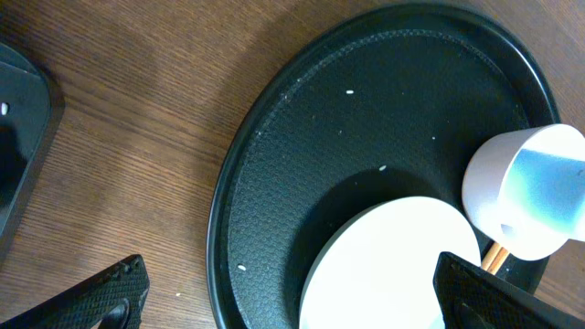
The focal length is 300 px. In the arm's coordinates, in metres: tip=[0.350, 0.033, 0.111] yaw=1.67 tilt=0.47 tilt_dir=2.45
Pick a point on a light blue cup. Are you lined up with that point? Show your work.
Light blue cup: pixel (537, 183)
Going straight down, the gripper lands at: (234, 191)
Offset right in the picture ≈ 0.226 m
Offset up in the picture ≈ 0.003 m
Picture right, in the arm's axes = (cos(yaw), sin(yaw)) = (cos(1.67), sin(1.67)) = (-0.099, 0.995)
Picture up, in the arm's axes = (-sin(yaw), cos(yaw)) = (-0.995, -0.099)
Move = offset right × picture right + offset up × picture up = 0.226 × (-0.099, 0.995) + 0.003 × (-0.995, -0.099) = (-0.025, 0.225) m
Target = tip + move = (0.350, 0.033) + (-0.025, 0.225) = (0.325, 0.258) m
Distance to move = √((-0.025)² + 0.225²) = 0.226 m
Lined up (within 0.02 m)? 0.226 ≥ 0.02, so no
